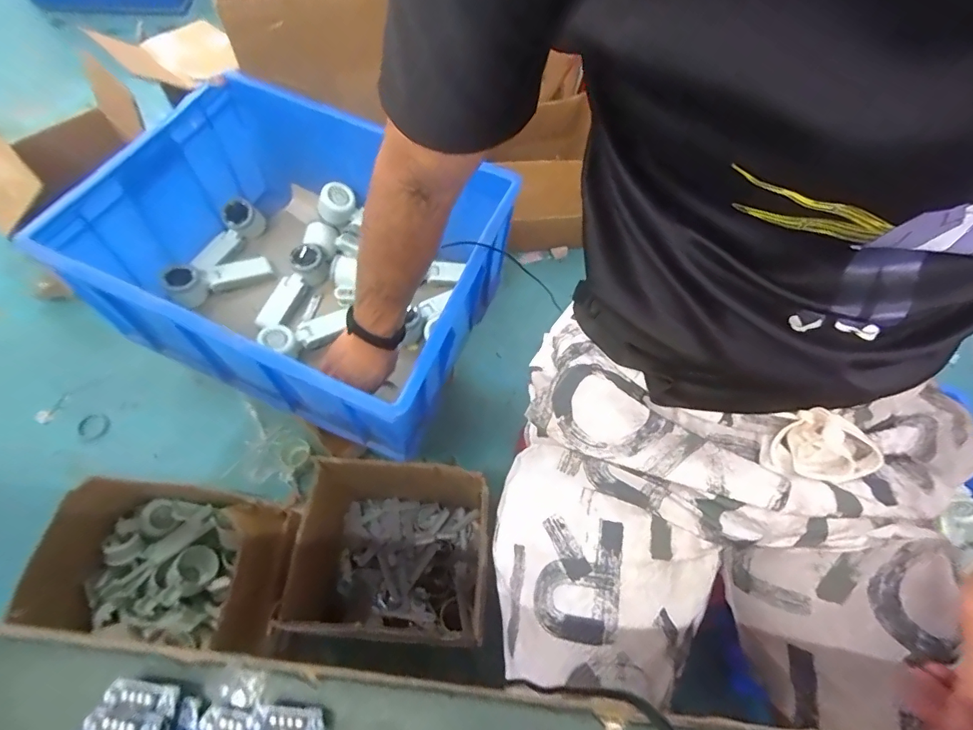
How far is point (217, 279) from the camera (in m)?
0.790
